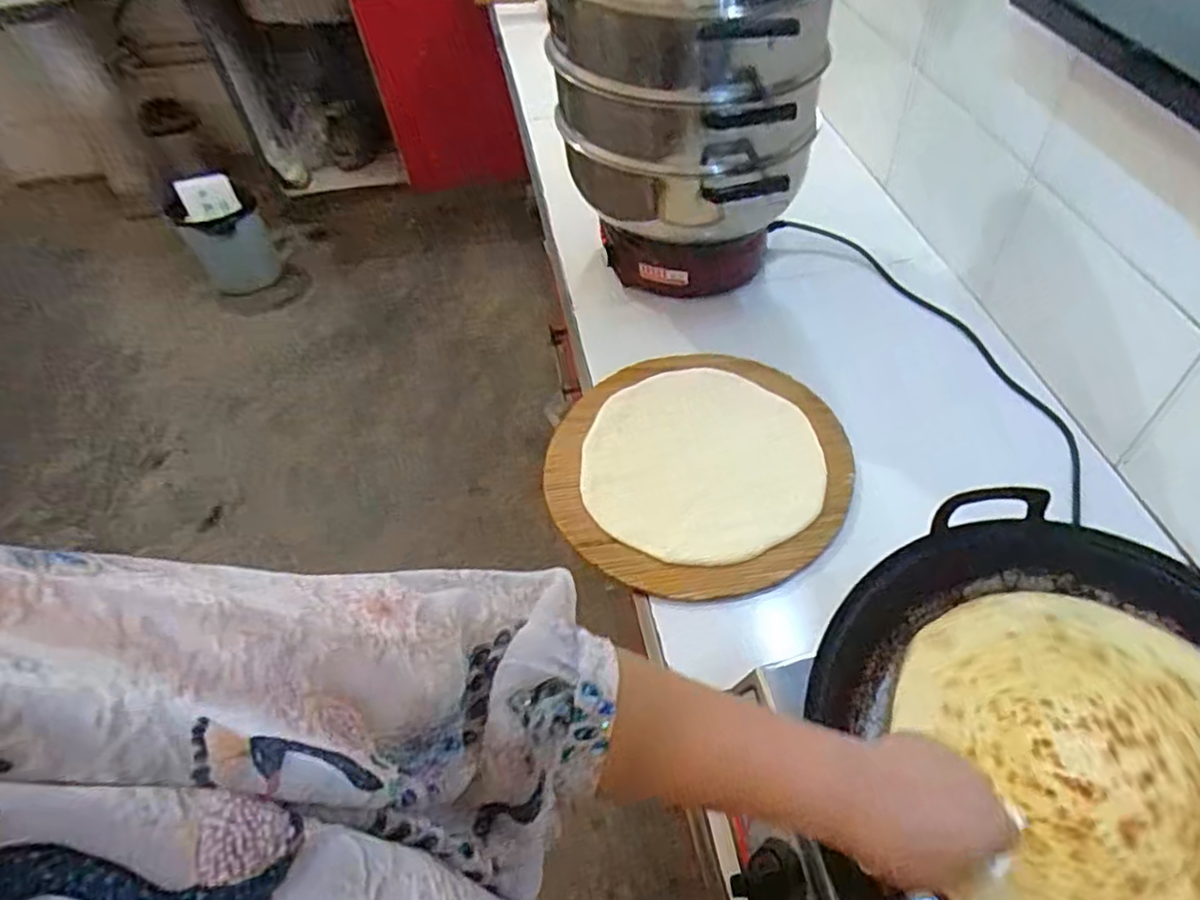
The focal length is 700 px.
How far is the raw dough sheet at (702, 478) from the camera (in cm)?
83.6
